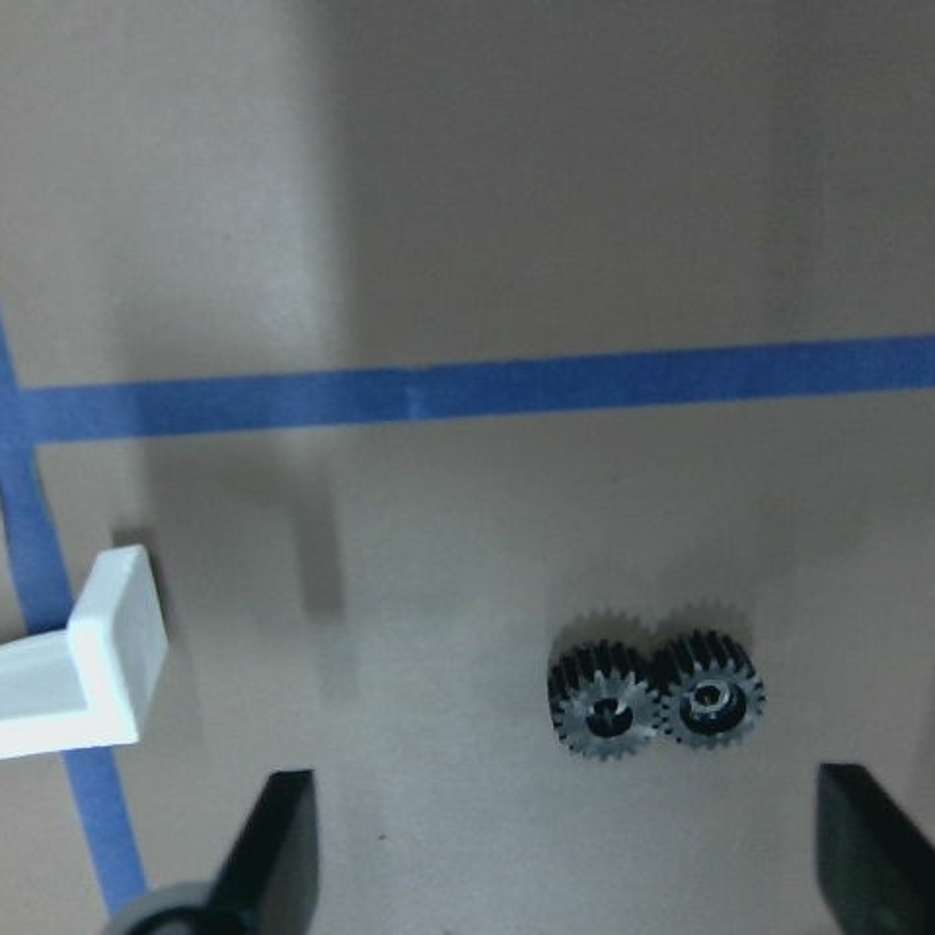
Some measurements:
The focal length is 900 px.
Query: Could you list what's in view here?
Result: I can see small dark metal gears, a white plastic-looking piece, strips of blue tape on a greyish-brown surface, and dark gripper fingers at the bottom edge.
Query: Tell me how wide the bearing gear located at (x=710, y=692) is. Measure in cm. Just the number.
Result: 2.0
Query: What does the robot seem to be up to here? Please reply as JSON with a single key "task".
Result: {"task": "handling small metal gears on a taped work surface"}
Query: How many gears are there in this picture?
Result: There are two gears.
